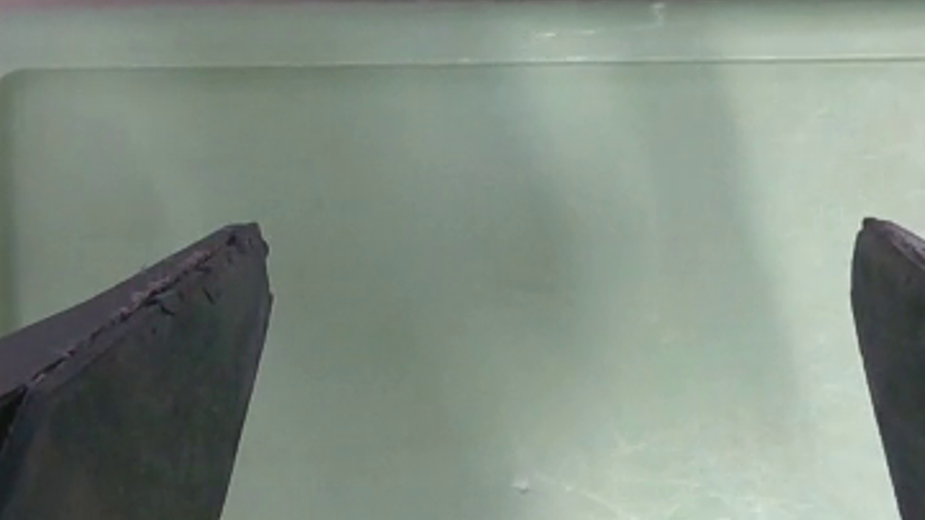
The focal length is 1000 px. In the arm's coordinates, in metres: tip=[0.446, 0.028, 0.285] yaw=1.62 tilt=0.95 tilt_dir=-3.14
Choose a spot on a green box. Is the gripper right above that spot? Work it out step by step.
Green box: pixel (511, 324)
Going straight down, the gripper lands at: (545, 236)
Offset right in the picture: about -0.006 m
Offset up in the picture: about -0.017 m
Picture right, in the arm's axes = (cos(yaw), sin(yaw)) = (cos(1.62), sin(1.62)) = (-0.049, 0.999)
Picture up, in the arm's axes = (-sin(yaw), cos(yaw)) = (-0.999, -0.049)
Move = offset right * picture right + offset up * picture up = -0.006 * (-0.049, 0.999) + (-0.017) * (-0.999, -0.049) = (0.017, -0.005) m
New position = tip + move = (0.446, 0.028) + (0.017, -0.005) = (0.463, 0.023) m
Distance to move = sqrt(0.017^2 + (-0.005)^2) = 0.018 m
Lined up (within 0.02 m)? 0.018 < 0.02, so yes
